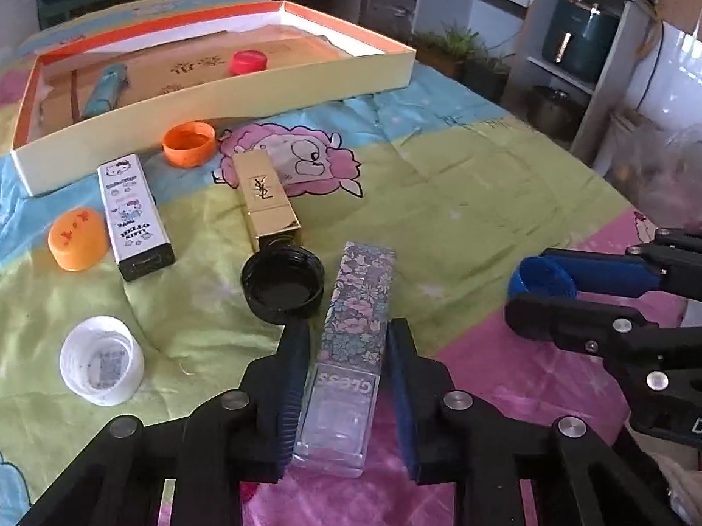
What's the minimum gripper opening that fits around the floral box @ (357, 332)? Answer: ~1.9 centimeters
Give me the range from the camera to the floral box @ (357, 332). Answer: ~11.2 centimeters
